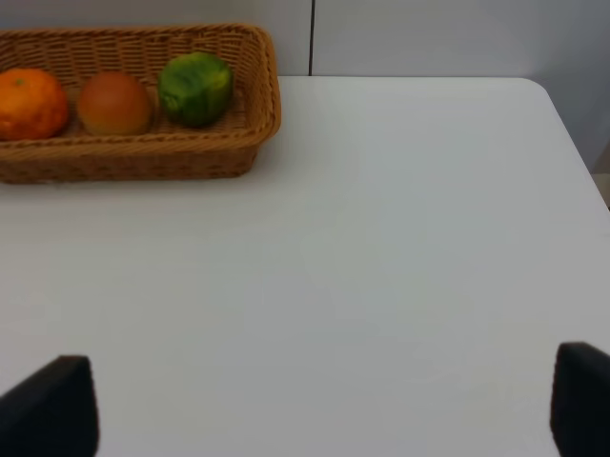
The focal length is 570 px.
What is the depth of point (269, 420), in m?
0.380
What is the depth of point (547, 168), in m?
0.555
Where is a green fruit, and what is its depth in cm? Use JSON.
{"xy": [195, 81], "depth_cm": 51.5}
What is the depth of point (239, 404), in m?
0.387
